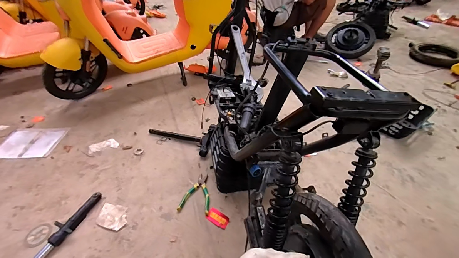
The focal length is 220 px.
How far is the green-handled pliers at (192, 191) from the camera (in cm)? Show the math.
Opposite edges: (207, 173), (207, 216)
Physical span across the view: about 17.9 cm
Apparent span = 216 - 173 = 43 px
Depth = focal length * physical span / apparent span = 220 * 17.9 / 43 = 91.6 cm
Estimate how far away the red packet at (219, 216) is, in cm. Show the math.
Opposite edges: (208, 212), (227, 225)
Physical span across the view: about 8.8 cm
Apparent span = sqrt((227 - 208)^2 + (225 - 212)^2) = 23 px
Depth = focal length * physical span / apparent span = 220 * 8.8 / 23 = 84.2 cm
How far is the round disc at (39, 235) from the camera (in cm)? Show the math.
Opposite edges: (25, 244), (51, 225)
Physical span across the view: about 12.1 cm
Apparent span = sqrt((51 - 25)^2 + (244 - 225)^2) = 32 px
Depth = focal length * physical span / apparent span = 220 * 12.1 / 32 = 83.2 cm
